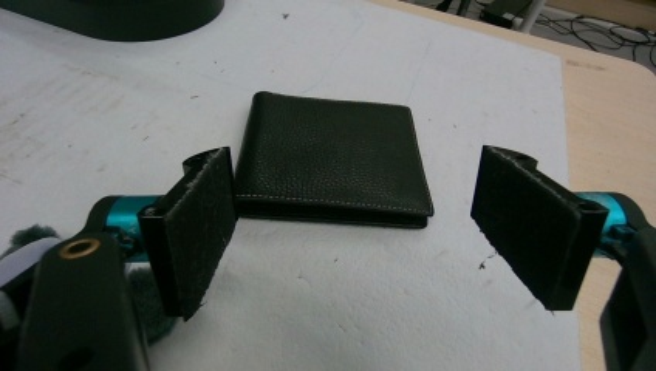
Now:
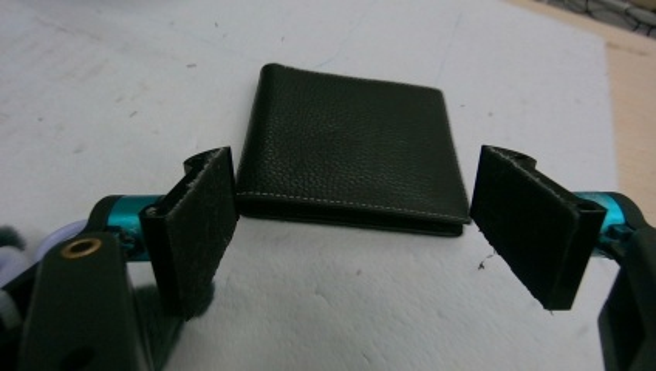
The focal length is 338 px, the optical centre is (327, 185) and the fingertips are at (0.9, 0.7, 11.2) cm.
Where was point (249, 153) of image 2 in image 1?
[242, 164]
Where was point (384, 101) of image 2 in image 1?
[358, 118]
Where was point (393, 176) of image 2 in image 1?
[363, 179]
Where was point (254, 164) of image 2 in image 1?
[246, 172]
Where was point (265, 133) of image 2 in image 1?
[255, 148]
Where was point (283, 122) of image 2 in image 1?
[271, 139]
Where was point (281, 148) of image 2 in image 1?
[269, 159]
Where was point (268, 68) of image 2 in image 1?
[259, 95]
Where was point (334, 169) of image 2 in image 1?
[313, 174]
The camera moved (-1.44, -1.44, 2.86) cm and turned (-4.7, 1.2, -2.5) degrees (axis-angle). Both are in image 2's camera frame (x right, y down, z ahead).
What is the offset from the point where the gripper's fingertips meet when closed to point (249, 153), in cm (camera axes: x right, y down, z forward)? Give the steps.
Same point in image 1: (242, 164)
Lens distortion: small
With the camera's turn undone = (242, 164) rotated by (4.7, -1.2, 2.5) degrees = (235, 132)
Shift in y = 132 - 153 = -21 px
Pixels from centre = 132 - 185 = -53 px
Depth = (focal length * move down - pixels from centre * move ahead) / shift = (338 * (-1.44) - (-53) * 2.86) / (-21) = (-486.72 - (-151.58)) / (-21) = -335.14 / (-21) = 16.0 cm
Right of the camera = (x - centre x) * depth / focal length = (249 - 327) * 16.0 / 338 = -3.7 cm
Down from the camera = (y - centre y) * depth / focal length = (153 - 185) * 16.0 / 338 = -1.5 cm
From the fingertips = (right, down, depth) - fingertips = (-3.7, -1.5, 16.0) - (0.9, 0.7, 11.2) = (-4.6, -2.2, 4.8) cm
If I closed now, would that point be between the fingertips? no
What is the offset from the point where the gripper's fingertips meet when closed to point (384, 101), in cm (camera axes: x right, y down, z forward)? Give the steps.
Same point in image 1: (358, 118)
Lens distortion: small
With the camera's turn undone = (358, 118) rotated by (4.7, -1.2, 2.5) degrees = (355, 90)
Shift in x = 355 - 384 = -29 px
Pixels from centre = 355 - 327 = 28 px
Depth = (focal length * move right - pixels from centre * move ahead) / shift = (338 * (-1.44) - 28 * 2.86) / (-29) = (-486.72 - 80.08) / (-29) = -566.8 / (-29) = 19.5 cm
Right of the camera = (x - centre x) * depth / focal length = (384 - 327) * 19.5 / 338 = 3.3 cm
Down from the camera = (y - centre y) * depth / focal length = (101 - 185) * 19.5 / 338 = -4.8 cm
From the fingertips = (right, down, depth) - fingertips = (3.3, -4.8, 19.5) - (0.9, 0.7, 11.2) = (2.4, -5.5, 8.3) cm
If I closed now, would that point be between the fingertips? no
